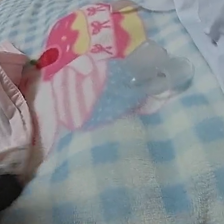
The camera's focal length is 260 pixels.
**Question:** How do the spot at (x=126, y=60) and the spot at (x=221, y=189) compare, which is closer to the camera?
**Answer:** The spot at (x=221, y=189)

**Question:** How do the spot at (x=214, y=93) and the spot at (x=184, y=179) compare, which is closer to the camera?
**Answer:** The spot at (x=184, y=179)

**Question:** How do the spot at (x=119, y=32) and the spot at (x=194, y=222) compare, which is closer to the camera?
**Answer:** The spot at (x=194, y=222)

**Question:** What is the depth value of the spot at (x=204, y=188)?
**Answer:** ~107 mm

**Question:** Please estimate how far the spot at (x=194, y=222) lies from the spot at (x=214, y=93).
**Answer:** ~73 mm

